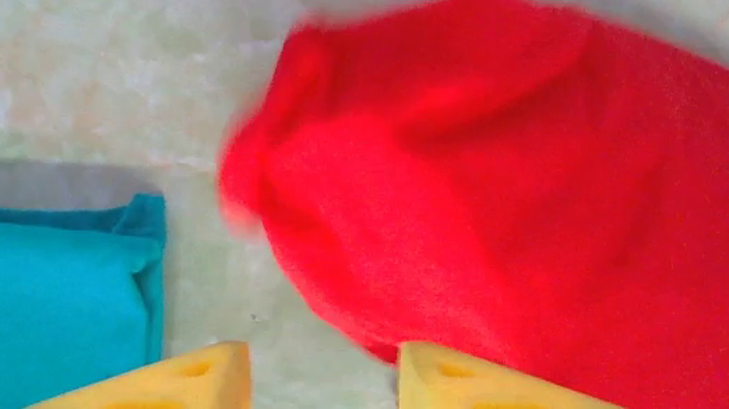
Find the left/right offset of the red cloth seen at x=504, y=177 relative to the tips of the gripper. I need it in centimeters. Leave out the unit. Count right as positive.
8.3

How far forward must the end effector still travel before its fingertips draw even with the red cloth in centimeters? Leave out the unit.
15.1

